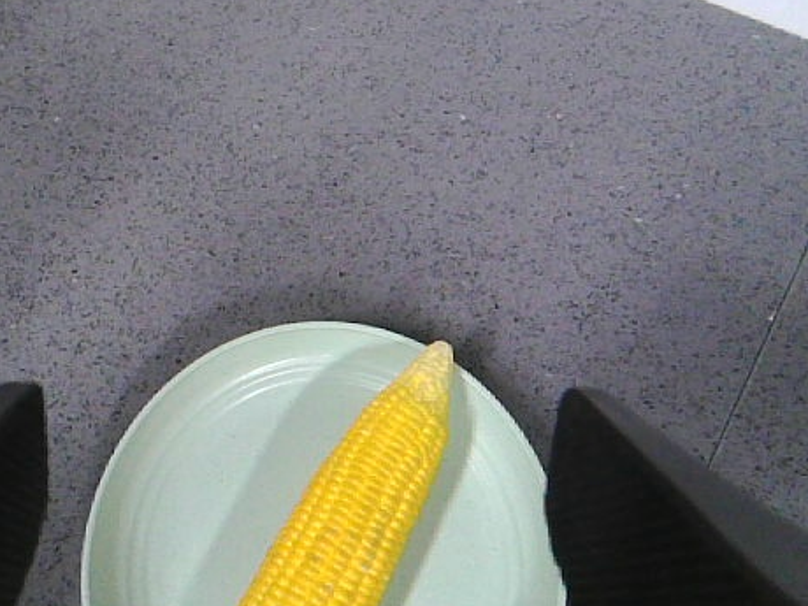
1. The green plate at [209, 469] would end up on which side, left or right, if the picture were turned through 360°?
left
2. Imagine wiping the image blank with a sideways stroke beginning at the left border. Does the green plate at [209, 469] vanish ahead of the centre point?
yes
